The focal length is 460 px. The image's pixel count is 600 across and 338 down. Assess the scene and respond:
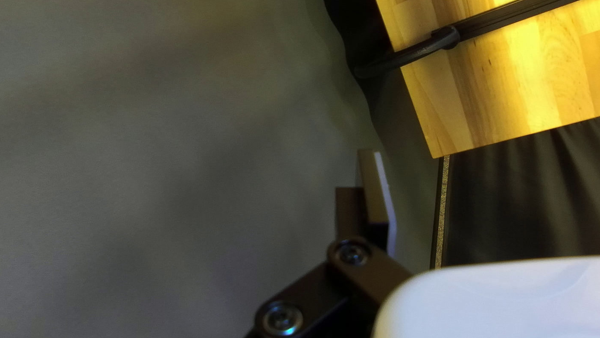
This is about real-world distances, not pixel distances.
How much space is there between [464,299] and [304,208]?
38.9cm

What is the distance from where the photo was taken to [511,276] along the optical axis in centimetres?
7.4

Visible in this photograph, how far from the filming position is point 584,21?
48.3 cm

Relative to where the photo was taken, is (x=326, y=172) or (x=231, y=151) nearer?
(x=231, y=151)

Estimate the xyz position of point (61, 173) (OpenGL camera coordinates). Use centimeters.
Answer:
(-14.2, -0.3, -27.8)

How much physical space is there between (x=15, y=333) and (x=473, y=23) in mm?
506

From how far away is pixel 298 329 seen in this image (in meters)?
0.091

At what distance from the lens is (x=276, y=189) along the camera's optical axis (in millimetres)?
434

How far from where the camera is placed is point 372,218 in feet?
0.354

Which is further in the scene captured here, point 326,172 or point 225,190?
point 326,172

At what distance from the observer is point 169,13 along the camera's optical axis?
397mm

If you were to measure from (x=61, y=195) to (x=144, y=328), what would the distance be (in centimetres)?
9.5

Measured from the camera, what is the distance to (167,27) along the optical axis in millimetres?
391

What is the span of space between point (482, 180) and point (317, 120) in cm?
29.3

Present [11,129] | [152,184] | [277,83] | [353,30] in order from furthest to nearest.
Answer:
[353,30], [277,83], [152,184], [11,129]

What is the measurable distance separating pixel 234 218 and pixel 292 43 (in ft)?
0.863

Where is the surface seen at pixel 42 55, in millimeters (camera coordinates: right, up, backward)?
(-162, 71, -293)

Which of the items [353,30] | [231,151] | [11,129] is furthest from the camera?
[353,30]

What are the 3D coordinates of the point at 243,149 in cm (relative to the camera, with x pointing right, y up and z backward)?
(-5.1, 1.8, -41.6)

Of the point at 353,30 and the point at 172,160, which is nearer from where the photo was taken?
the point at 172,160

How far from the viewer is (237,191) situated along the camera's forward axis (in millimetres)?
392

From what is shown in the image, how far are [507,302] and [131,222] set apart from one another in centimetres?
27.4

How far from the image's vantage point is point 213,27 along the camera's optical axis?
17.34 inches
